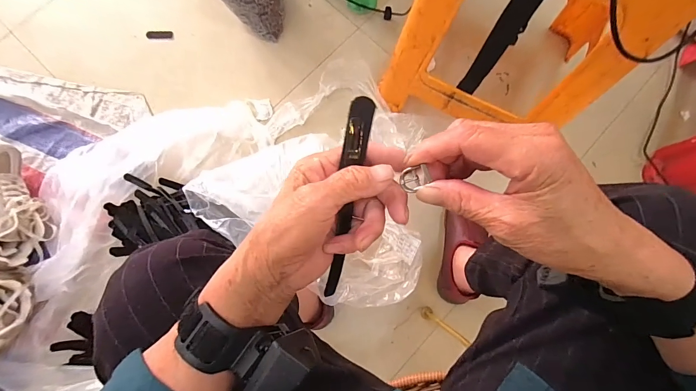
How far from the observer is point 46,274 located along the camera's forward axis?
62.8 centimetres

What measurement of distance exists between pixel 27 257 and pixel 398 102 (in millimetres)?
839

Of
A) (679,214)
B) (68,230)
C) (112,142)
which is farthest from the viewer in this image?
(112,142)

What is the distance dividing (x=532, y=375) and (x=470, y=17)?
0.72m

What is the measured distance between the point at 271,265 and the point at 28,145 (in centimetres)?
88.8

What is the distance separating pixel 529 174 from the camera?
6.73 inches

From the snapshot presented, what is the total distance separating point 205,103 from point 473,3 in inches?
25.47

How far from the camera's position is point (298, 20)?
817 mm

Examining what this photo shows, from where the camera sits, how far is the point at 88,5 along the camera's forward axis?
2.717ft

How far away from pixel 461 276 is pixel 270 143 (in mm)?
481

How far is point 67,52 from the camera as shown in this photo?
79.2 centimetres

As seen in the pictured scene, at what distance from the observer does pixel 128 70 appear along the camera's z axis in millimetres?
786

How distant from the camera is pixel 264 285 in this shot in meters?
0.20

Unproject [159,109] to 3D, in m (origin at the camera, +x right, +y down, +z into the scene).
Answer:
(-0.438, -0.201, 0.768)

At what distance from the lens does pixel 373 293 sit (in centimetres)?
60.6

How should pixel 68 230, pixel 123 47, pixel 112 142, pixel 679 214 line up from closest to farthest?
pixel 679 214
pixel 68 230
pixel 112 142
pixel 123 47

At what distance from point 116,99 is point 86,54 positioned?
0.477ft

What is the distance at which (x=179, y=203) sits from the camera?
688 mm

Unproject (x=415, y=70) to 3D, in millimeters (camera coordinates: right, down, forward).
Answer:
(126, -233, 613)

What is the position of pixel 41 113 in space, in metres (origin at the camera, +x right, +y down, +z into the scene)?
(-0.700, -0.187, 0.753)

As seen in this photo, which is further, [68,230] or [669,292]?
[68,230]

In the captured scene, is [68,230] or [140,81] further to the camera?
[140,81]

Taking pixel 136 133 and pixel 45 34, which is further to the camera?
pixel 45 34
